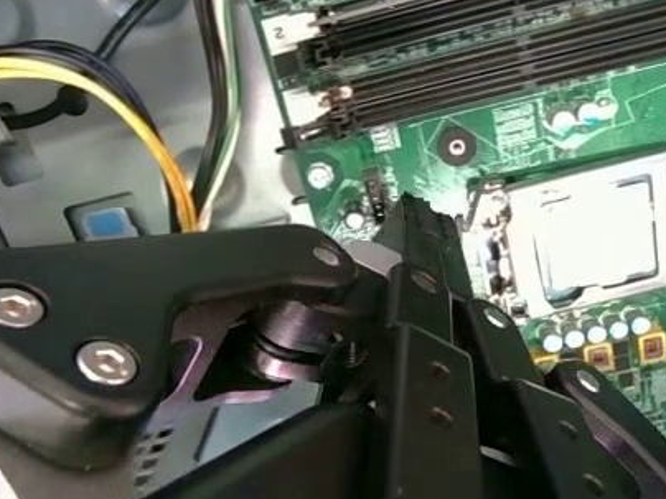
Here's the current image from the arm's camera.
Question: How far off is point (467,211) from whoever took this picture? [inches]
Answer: I'd say 8.2 inches.

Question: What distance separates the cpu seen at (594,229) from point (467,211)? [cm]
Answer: My estimate is 4.0 centimeters.

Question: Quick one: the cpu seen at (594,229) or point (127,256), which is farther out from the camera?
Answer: My answer is the cpu seen at (594,229).

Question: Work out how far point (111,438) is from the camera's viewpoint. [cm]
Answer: Depth: 7.0 centimeters.

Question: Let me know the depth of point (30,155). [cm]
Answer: About 22.3 centimeters from the camera.

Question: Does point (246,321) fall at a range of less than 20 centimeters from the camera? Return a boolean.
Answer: True

